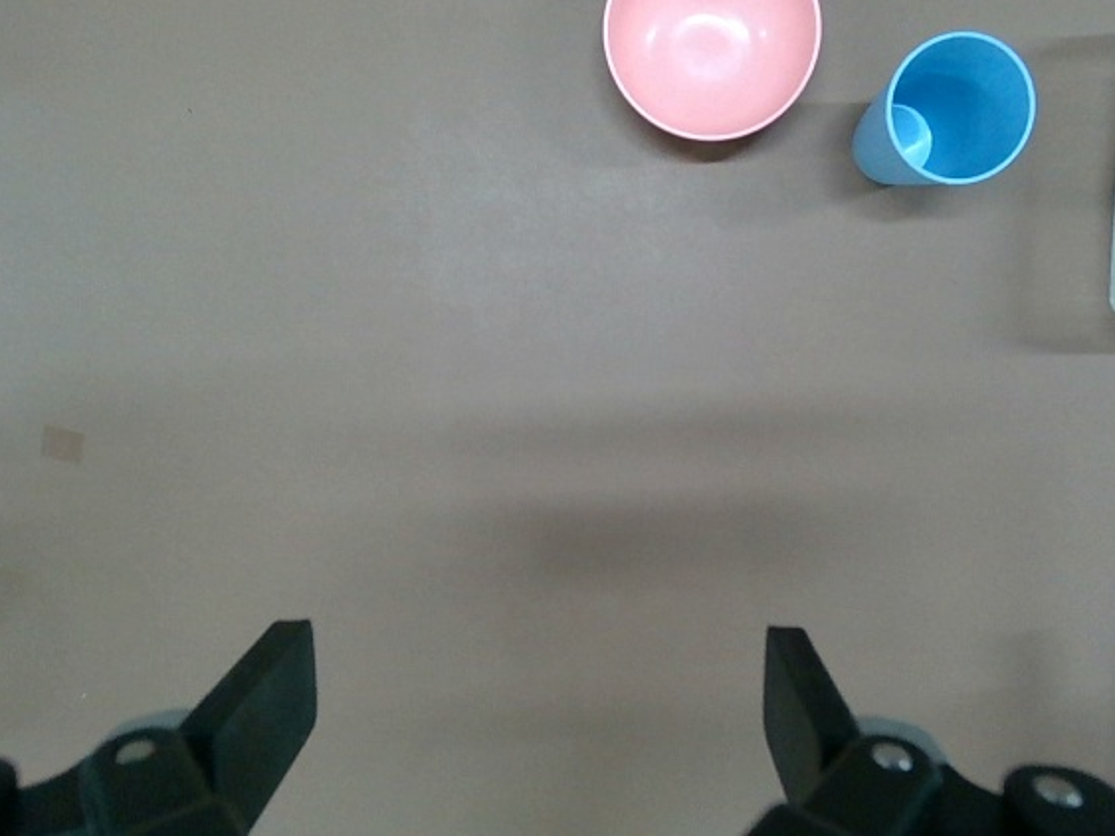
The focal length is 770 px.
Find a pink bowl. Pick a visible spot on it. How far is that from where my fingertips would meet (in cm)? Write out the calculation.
Where the fingertips would meet: at (546, 642), depth: about 16.4 cm
Pink bowl: at (713, 8), depth: about 50.8 cm
Ahead = object depth - fingertip depth = 50.8 - 16.4 = 34.4 cm
Right of the fingertips: about 8.8 cm
Down from the fingertips: about -29.6 cm
Total distance = sqrt(ahead^2 + right^2 + down^2) = sqrt(34.4^2 + 8.8^2 + (-29.6)^2) = 46.2 cm
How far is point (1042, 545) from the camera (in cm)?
55.3
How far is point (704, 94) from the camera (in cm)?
51.7
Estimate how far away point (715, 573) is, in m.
0.560
